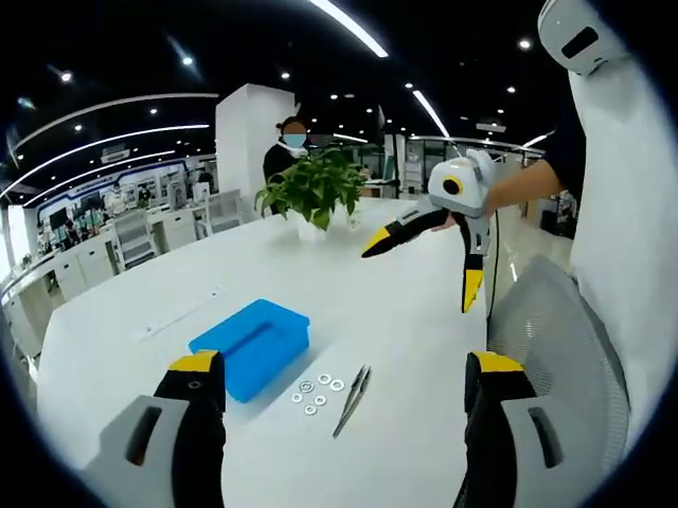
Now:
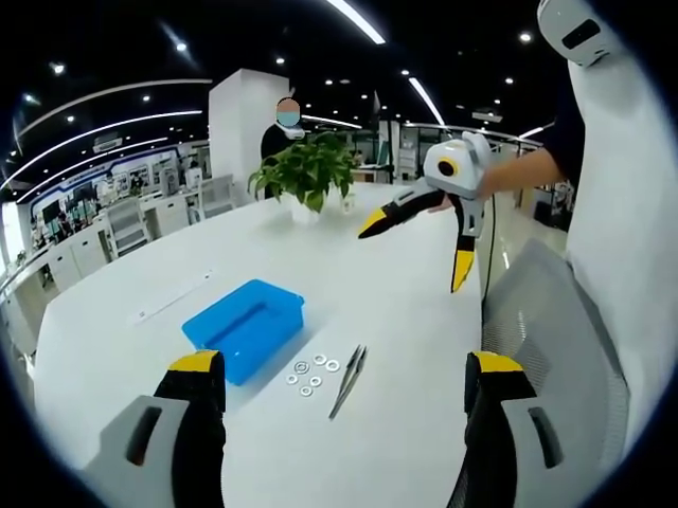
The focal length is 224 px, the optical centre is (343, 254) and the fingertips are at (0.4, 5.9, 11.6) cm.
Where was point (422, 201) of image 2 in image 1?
[425, 220]
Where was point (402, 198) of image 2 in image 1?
[405, 217]
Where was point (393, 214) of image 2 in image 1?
[397, 233]
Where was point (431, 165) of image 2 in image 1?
[436, 184]
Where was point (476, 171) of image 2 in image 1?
[480, 189]
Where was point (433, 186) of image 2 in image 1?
[438, 205]
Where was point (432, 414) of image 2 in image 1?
[435, 431]
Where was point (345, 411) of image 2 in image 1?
[349, 429]
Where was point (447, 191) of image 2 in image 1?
[451, 209]
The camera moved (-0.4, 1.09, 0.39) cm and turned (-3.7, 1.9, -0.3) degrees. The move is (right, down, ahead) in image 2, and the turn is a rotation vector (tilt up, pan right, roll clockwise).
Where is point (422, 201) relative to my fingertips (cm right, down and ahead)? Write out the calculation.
Match in image 1: (425, 220)
Lens distortion: small
Without the rotation = (425, 220) rotated by (3.7, -1.9, 0.3) degrees = (418, 206)
Shift in y = 206 − 201 = 5 px, too small to triangulate
Estimated depth ≈ 28.8 cm
Right of the camera ≈ 10.8 cm
Down from the camera ≈ -7.3 cm
Offset = (right, down, depth) − fingertips = (10.8, -7.3, 28.8) − (0.4, 5.9, 11.6) = (10.4, -13.2, 17.2) cm
Is that point where the fingertips would close? no
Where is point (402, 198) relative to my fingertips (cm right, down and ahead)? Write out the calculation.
Match in image 1: (405, 217)
Lens distortion: small
Without the rotation = (405, 217) rotated by (3.7, -1.9, 0.3) degrees = (398, 203)
Shift in y = 203 − 198 = 5 px, too small to triangulate
Estimated depth ≈ 29.9 cm
Right of the camera ≈ 8.2 cm
Down from the camera ≈ -7.9 cm
Offset = (right, down, depth) − fingertips = (8.2, -7.9, 29.9) − (0.4, 5.9, 11.6) = (7.8, -13.8, 18.3) cm
Is that point where the fingertips would close? no
